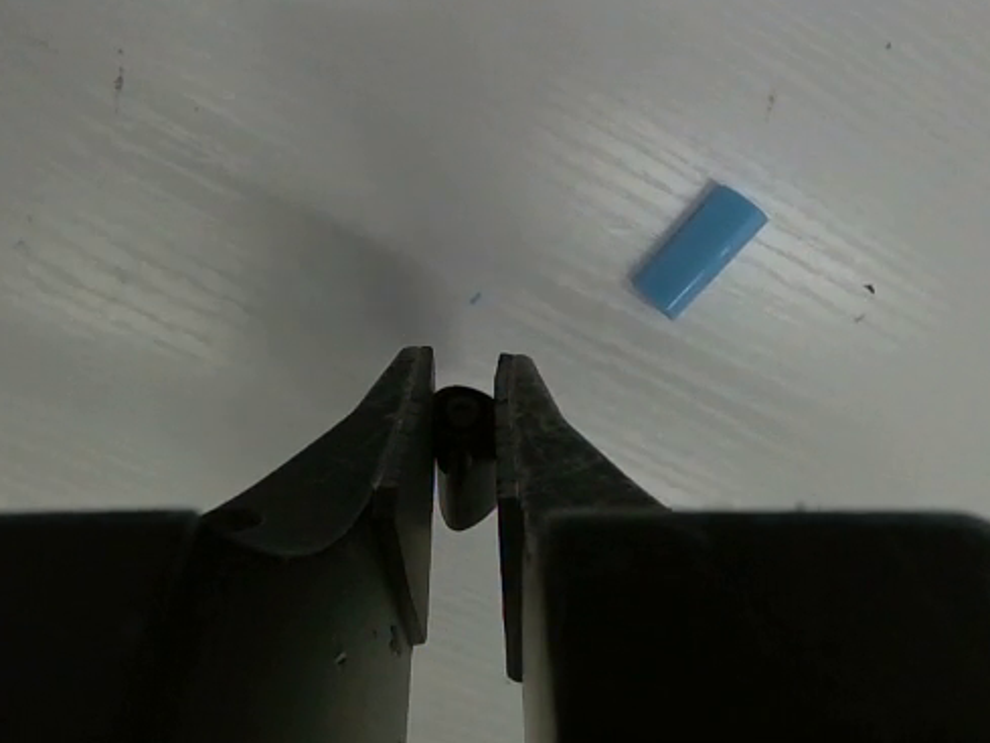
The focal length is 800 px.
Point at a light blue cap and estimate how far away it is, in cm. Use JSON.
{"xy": [725, 219], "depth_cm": 17.0}
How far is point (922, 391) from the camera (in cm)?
19.8
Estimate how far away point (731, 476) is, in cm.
19.6
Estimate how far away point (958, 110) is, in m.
0.178
